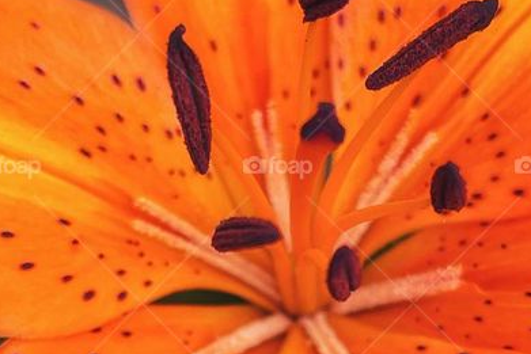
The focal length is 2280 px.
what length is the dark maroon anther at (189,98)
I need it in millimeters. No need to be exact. 20 mm
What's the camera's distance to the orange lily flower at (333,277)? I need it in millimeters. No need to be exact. 313 mm
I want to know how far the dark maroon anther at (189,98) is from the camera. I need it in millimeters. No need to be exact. 310 mm
